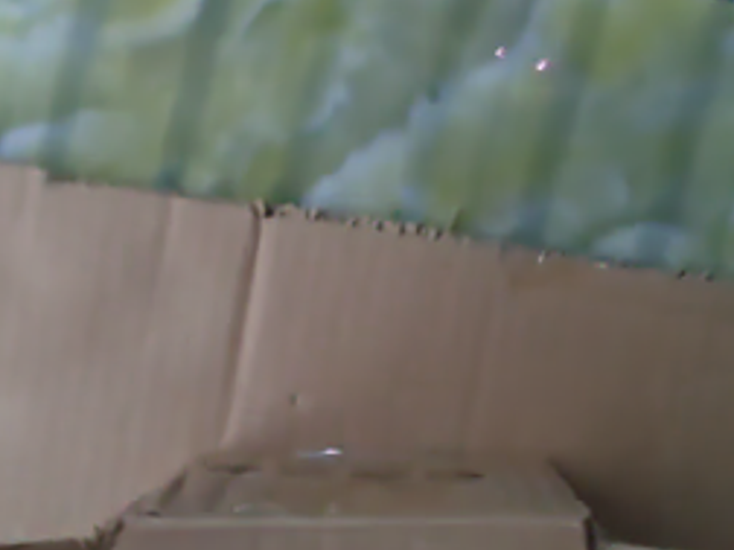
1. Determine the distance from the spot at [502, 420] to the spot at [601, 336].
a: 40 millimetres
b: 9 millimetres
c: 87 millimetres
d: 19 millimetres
a
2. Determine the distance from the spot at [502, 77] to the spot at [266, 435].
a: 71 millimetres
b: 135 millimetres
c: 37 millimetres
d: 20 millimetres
b
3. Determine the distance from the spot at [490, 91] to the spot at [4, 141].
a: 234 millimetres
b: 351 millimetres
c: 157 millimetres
c
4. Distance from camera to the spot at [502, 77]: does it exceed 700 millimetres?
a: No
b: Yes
a
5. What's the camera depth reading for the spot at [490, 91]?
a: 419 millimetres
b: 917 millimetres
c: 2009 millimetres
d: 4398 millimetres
a
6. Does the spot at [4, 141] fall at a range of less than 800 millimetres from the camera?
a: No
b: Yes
b
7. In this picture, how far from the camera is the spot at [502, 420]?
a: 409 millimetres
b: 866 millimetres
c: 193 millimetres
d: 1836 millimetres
a
